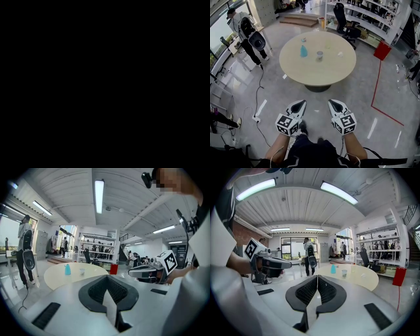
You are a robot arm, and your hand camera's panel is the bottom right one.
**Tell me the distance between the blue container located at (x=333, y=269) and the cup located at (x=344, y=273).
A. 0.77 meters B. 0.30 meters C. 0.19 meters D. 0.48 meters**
C. 0.19 meters

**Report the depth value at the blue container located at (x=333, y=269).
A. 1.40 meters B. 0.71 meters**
B. 0.71 meters

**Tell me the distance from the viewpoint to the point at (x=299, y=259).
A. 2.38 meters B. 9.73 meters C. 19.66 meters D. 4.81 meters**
A. 2.38 meters

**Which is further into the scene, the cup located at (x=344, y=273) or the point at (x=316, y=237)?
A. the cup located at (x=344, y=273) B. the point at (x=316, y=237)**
B. the point at (x=316, y=237)

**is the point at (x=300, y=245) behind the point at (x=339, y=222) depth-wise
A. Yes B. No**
A. Yes

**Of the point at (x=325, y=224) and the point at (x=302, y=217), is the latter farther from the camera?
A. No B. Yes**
A. No

